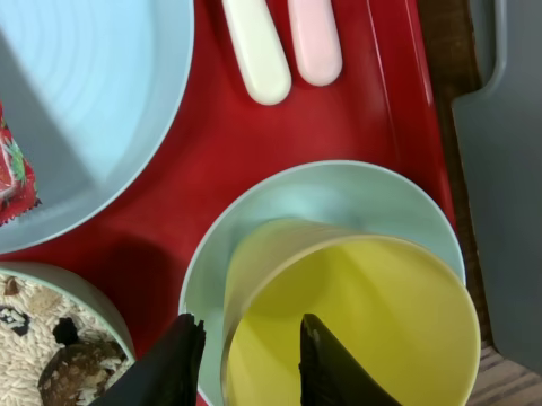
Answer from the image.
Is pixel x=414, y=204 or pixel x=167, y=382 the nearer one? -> pixel x=167, y=382
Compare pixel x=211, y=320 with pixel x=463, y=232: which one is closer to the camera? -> pixel x=211, y=320
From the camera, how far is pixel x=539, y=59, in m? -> around 0.153 metres
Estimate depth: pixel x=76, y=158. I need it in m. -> around 0.157 metres
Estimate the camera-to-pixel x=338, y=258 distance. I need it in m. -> around 0.178 metres
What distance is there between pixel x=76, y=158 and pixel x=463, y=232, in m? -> around 0.207 metres
